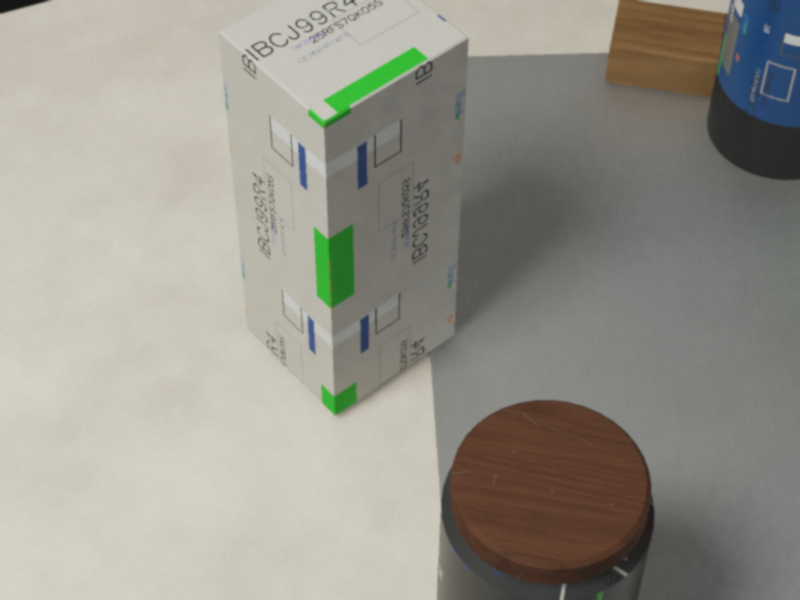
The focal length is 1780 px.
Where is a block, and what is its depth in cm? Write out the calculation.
Location: (665, 47)
Edges: (611, 39), (718, 55)
Size in pixels = sqrt((718 - 611)^2 + (55 - 39)^2) = 108 px
True size: about 5.8 cm
Depth = focal length * true size / size in pixels = 1780 * 5.8 / 108 = 95.6 cm
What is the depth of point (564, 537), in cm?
65.2
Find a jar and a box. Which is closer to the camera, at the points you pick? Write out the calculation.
Jar: at (545, 508), depth: about 66.0 cm
Box: at (347, 184), depth: about 72.6 cm
Comparison: 66.0 < 72.6
Closer to the camera: jar
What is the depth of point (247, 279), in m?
0.840
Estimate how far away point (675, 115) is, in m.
0.970
